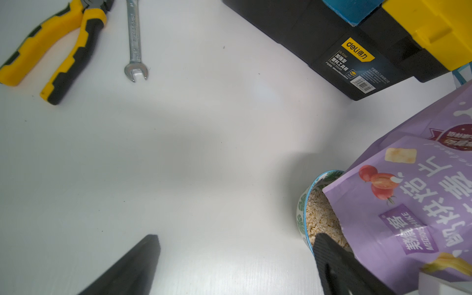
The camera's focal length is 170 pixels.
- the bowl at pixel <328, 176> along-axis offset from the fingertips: 5.0 inches
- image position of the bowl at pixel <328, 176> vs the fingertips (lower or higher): Higher
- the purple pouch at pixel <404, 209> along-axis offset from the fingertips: 2.2 inches
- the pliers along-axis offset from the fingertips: 7.1 inches
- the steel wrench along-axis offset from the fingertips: 6.8 inches
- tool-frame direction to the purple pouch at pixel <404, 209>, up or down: Down
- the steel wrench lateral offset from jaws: Left by 5.1 inches
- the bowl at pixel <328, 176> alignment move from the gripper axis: Right by 5.1 inches, down by 2.0 inches
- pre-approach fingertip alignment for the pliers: Left by 7.1 inches, up by 5.2 inches
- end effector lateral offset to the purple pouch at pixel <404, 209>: Right by 6.5 inches
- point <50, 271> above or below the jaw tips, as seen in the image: Below
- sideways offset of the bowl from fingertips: Right by 5.1 inches
